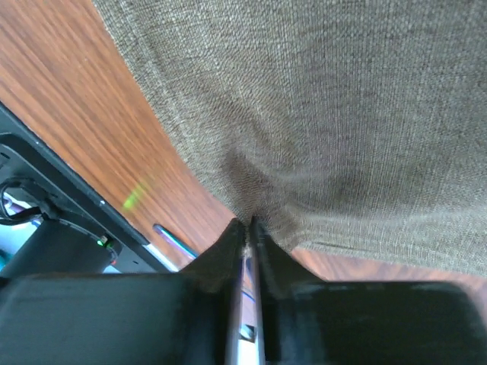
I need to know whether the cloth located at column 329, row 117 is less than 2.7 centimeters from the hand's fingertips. nope
